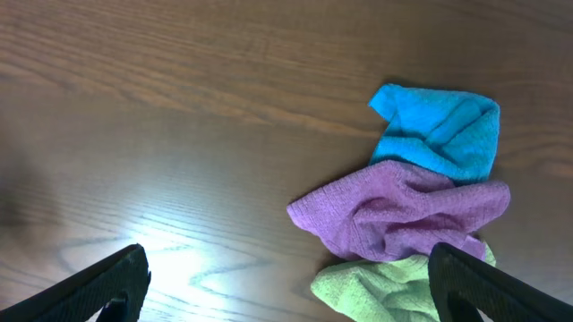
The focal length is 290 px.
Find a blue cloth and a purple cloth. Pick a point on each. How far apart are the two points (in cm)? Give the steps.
Blue cloth: at (444, 130), depth ≈ 36.8 cm
Purple cloth: at (404, 210), depth ≈ 33.7 cm
Difference in the image plane ≈ 11.6 cm
Depth difference = 36.8 - 33.7 = 3.1 cm
Straight-line distance = √(difference in the image plane² + depth difference²) = √(11.6² + 3.1²) = 12.0 cm
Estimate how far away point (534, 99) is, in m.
0.394
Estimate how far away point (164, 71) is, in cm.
38.3
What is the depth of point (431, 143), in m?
0.369
